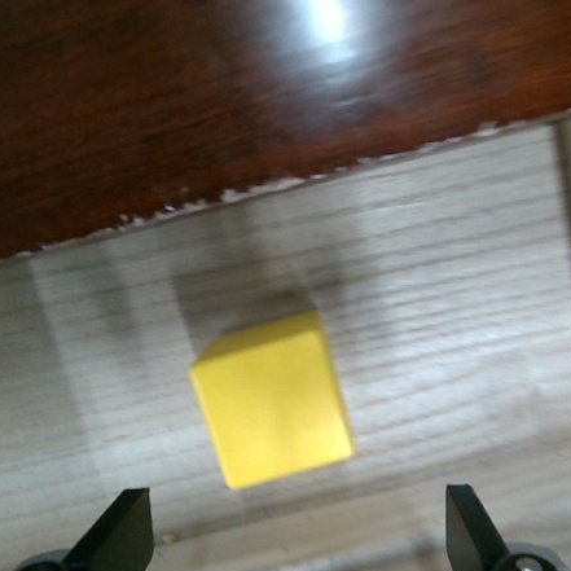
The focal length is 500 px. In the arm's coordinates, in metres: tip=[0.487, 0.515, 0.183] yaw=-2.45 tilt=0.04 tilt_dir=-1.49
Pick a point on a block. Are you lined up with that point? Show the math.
Block: at (273, 400)
Where the gripper would land: (300, 476)
Offset right in the image ≈ -0.008 m
Offset up in the image ≈ 0.028 m
Image right, in the arm's axes = (cos(yaw), sin(yaw)) = (cos(-2.45), sin(-2.45)) = (-0.770, -0.638)
Image up, in the arm's axes = (-sin(yaw), cos(yaw)) = (0.638, -0.770)
Move = offset right × image right + offset up × image up = -0.008 × (-0.770, -0.638) + 0.028 × (0.638, -0.770) = (0.024, -0.016) m
Goal = tip + move = (0.487, 0.515) + (0.024, -0.016) = (0.511, 0.499) m
Length of the move = √(0.024² + (-0.016)²) = 0.029 m
Lined up (within 0.02 m)? 0.029 ≥ 0.02, so no
